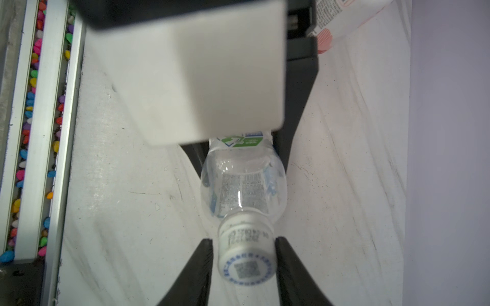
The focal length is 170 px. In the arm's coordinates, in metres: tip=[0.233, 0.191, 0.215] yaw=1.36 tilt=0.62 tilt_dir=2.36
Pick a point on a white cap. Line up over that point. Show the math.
White cap: pixel (247, 259)
Spot straight below the gripper: (243, 247)
Gap right in the image ≈ -0.004 m
Gap up in the image ≈ 0.003 m
Image right, in the arm's axes = (cos(yaw), sin(yaw)) = (cos(1.36), sin(1.36)) = (0.209, 0.978)
Image up, in the arm's axes = (-sin(yaw), cos(yaw)) = (-0.978, 0.209)
Move = gap right × image right + gap up × image up = -0.004 × (0.209, 0.978) + 0.003 × (-0.978, 0.209) = (-0.004, -0.003) m
New position = tip + move = (0.233, 0.191) + (-0.004, -0.003) = (0.229, 0.188) m
Distance to move = √((-0.004)² + (-0.003)²) = 0.005 m
Lined up before moving (within 0.02 m)? 0.005 < 0.02, so yes
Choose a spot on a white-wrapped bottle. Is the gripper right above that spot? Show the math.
White-wrapped bottle: pixel (244, 188)
Spot straight below the gripper: (243, 247)
Gap right in the image ≈ 0.005 m
Gap up in the image ≈ 0.029 m
Image right, in the arm's axes = (cos(yaw), sin(yaw)) = (cos(1.36), sin(1.36)) = (0.209, 0.978)
Image up, in the arm's axes = (-sin(yaw), cos(yaw)) = (-0.978, 0.209)
Move = gap right × image right + gap up × image up = 0.005 × (0.209, 0.978) + 0.029 × (-0.978, 0.209) = (-0.027, 0.011) m
New position = tip + move = (0.233, 0.191) + (-0.027, 0.011) = (0.206, 0.202) m
Distance to move = √((-0.027)² + 0.011²) = 0.029 m
Lined up (within 0.02 m)? 0.029 ≥ 0.02, so no
